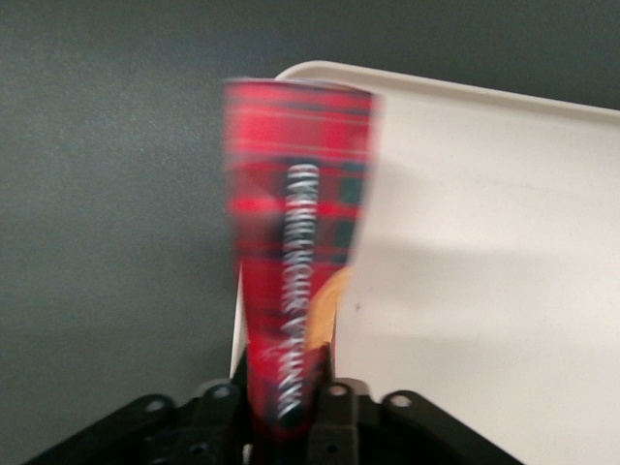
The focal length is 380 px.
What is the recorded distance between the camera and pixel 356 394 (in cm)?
11.5

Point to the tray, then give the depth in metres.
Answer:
[483, 253], 0.232 metres

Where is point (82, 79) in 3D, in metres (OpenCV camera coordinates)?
(-0.119, -0.082, 0.194)

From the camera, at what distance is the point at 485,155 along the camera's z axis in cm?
22.8

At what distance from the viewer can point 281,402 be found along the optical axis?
0.112m

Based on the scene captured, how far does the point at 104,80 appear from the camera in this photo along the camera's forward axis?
0.640 feet

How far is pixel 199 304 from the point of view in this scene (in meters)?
0.209

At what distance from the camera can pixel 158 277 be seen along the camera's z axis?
20.5 centimetres

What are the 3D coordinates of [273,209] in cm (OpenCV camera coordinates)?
(-1.1, -0.8, 10.4)

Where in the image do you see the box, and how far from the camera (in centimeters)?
(295, 242), 10.5 centimeters

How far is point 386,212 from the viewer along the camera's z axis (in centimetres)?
22.2

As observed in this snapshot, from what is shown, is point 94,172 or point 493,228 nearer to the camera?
point 94,172

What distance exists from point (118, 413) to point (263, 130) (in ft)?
0.293

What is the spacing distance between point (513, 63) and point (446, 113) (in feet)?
0.176

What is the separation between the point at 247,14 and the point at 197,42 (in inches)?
1.23

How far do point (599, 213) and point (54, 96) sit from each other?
0.328 metres

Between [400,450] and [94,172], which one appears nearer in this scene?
[400,450]

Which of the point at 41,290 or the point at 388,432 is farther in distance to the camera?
the point at 41,290

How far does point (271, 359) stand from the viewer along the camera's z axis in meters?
0.111
